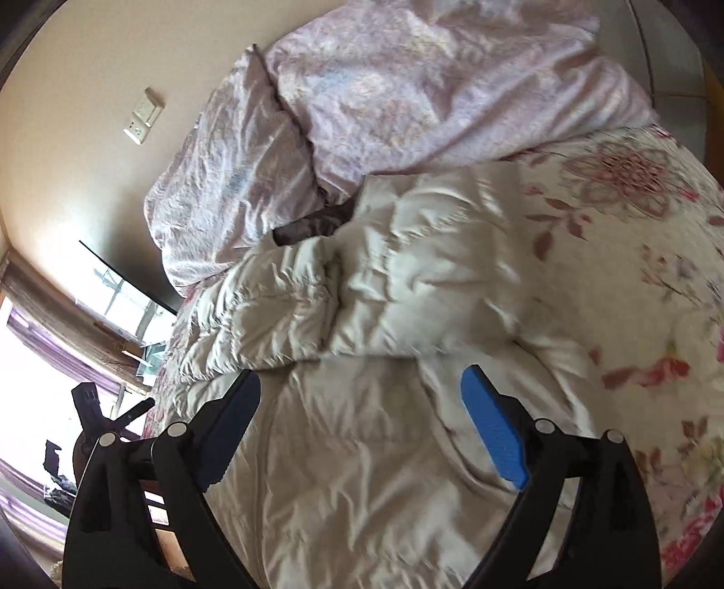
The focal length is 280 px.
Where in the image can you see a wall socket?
(145, 115)

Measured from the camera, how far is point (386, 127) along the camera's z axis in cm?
34.1

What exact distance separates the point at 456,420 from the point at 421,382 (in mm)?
42

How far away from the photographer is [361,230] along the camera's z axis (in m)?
0.298

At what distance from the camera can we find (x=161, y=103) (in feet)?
1.438

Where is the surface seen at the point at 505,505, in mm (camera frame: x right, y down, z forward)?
(85, 124, 113)

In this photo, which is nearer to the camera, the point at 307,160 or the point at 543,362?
the point at 543,362

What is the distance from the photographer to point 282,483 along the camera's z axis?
0.633 ft

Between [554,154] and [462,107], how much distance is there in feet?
0.449

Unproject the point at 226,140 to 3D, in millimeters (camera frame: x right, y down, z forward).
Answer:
(-253, -288, 418)

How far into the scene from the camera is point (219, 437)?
7.1 centimetres

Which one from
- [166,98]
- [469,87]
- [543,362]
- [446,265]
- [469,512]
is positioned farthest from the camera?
[166,98]

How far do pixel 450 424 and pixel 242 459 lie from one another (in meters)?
0.198

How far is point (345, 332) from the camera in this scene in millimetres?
239

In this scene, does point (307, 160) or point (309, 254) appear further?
point (307, 160)

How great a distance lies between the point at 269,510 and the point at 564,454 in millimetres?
240

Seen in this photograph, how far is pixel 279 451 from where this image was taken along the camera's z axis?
0.214 m

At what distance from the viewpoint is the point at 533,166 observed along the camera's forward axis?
0.277m
